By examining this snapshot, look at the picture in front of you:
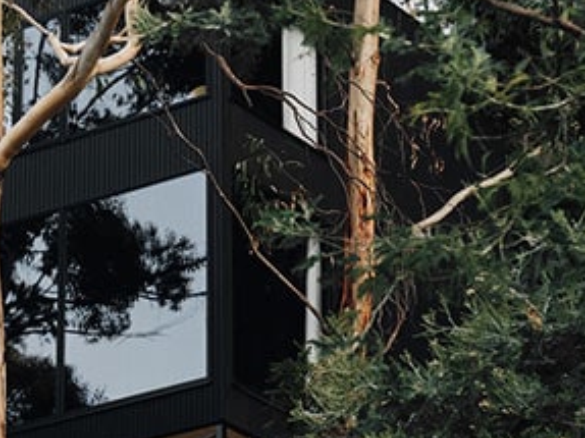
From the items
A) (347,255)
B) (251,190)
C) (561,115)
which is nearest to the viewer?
(561,115)

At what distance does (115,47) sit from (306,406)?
5.28m

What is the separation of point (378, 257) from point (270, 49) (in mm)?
10187

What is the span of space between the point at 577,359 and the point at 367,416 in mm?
866

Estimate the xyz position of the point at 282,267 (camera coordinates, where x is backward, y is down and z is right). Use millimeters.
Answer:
(-17405, 370, -77)

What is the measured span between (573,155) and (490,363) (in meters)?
0.99

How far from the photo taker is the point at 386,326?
704 inches

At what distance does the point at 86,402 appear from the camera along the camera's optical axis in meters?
17.3

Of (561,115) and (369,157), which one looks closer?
(561,115)

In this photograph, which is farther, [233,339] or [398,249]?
[233,339]

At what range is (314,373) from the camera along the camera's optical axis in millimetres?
10022

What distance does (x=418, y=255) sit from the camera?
783 centimetres

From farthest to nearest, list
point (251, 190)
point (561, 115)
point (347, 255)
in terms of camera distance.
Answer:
point (251, 190)
point (347, 255)
point (561, 115)

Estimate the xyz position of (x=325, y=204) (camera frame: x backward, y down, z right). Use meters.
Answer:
(-18.33, -0.11, 0.26)

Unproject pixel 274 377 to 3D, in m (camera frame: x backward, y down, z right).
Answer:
(-16.14, 1.11, -0.13)

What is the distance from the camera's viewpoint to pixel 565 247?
780cm

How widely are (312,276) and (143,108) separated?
186 centimetres

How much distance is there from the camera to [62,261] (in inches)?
698

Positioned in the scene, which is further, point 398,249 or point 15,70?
point 15,70

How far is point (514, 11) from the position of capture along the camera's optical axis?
710cm

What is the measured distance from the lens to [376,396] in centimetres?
861

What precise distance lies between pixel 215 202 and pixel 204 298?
0.72 meters

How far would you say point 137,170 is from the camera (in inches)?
688
